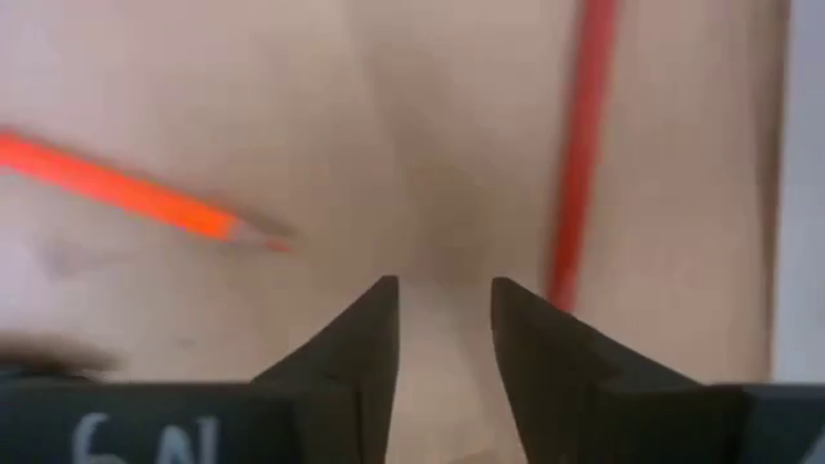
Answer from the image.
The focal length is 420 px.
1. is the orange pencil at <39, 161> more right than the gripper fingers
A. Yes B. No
B
